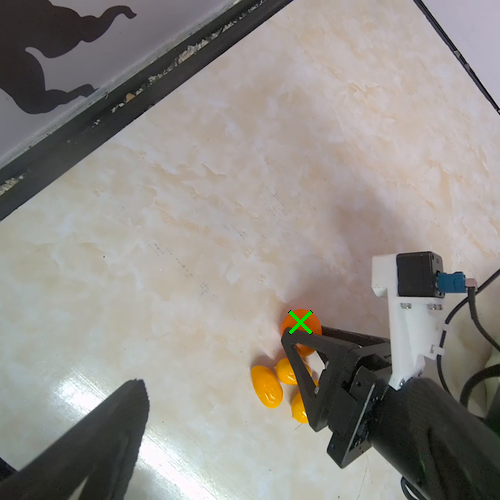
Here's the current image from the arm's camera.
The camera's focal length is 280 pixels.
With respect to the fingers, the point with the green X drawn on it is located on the right.
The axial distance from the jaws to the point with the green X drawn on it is 15.0 cm.
